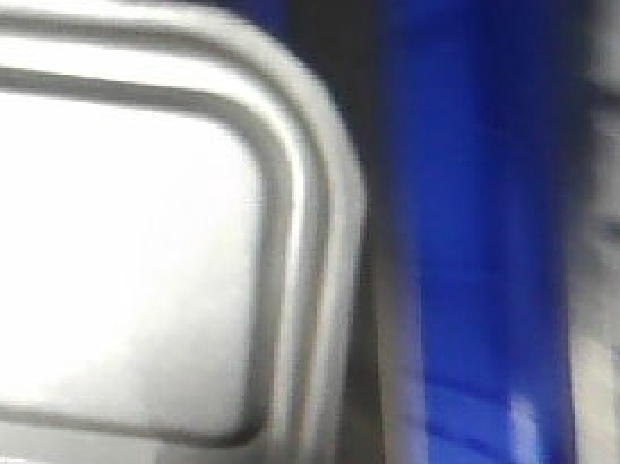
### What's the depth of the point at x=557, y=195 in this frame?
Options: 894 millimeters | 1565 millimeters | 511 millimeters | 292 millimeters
292 millimeters

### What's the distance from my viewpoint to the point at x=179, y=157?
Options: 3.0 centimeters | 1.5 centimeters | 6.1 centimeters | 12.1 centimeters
12.1 centimeters

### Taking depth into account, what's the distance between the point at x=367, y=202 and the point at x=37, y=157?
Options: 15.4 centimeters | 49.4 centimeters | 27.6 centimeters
15.4 centimeters

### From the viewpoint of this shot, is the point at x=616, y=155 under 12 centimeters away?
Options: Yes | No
No

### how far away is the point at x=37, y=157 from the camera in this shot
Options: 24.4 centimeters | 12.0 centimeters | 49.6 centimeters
12.0 centimeters

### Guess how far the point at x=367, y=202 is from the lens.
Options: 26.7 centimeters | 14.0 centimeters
26.7 centimeters

